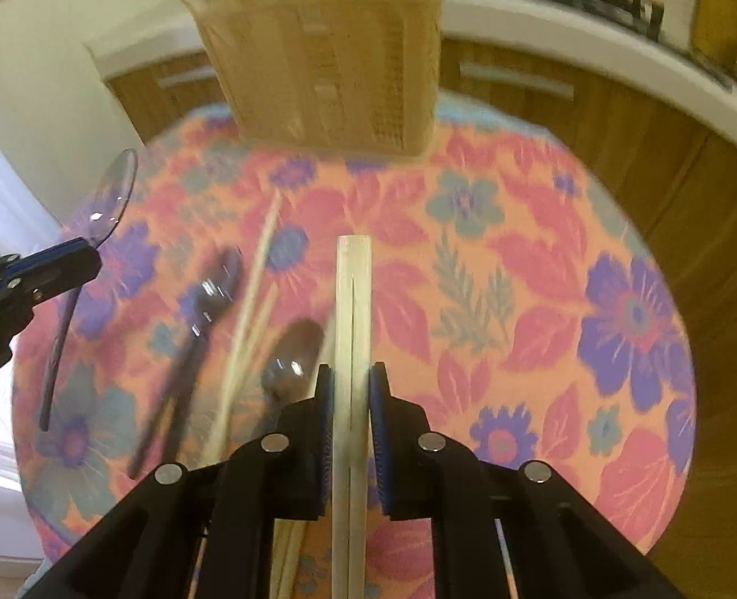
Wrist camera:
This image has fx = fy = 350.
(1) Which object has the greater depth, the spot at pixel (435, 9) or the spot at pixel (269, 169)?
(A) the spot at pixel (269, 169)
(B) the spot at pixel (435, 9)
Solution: A
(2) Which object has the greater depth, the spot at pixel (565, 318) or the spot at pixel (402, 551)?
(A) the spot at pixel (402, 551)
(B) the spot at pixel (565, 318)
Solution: B
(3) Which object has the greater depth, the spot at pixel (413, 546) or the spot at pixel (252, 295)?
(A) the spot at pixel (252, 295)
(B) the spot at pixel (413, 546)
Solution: A
